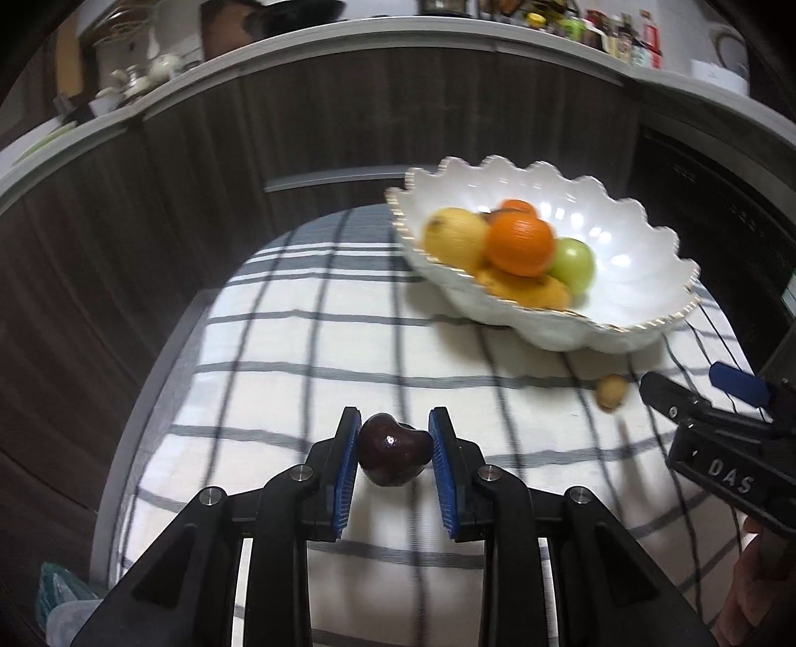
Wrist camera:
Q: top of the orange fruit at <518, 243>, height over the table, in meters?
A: 0.085
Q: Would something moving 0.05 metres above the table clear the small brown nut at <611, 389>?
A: Yes.
